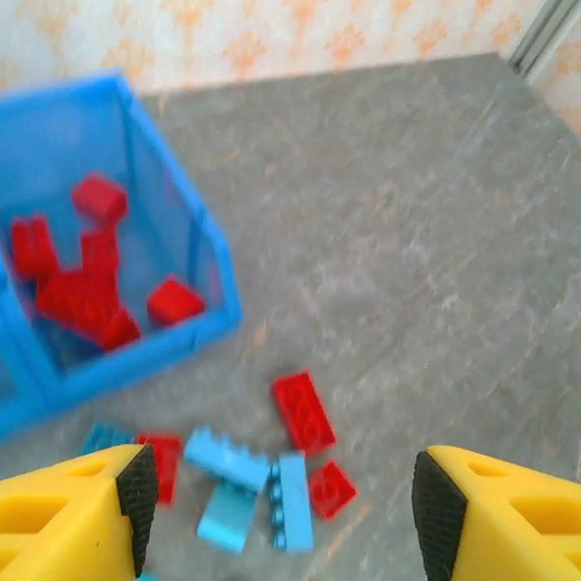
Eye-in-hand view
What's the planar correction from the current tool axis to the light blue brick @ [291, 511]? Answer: Right by 0.5cm, down by 21.5cm.
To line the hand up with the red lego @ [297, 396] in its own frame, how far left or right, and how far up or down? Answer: Right by 1.0cm, down by 17.6cm.
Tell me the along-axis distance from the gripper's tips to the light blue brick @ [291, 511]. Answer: Roughly 16.6cm.
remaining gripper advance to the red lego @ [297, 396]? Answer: Roughly 24.6cm.
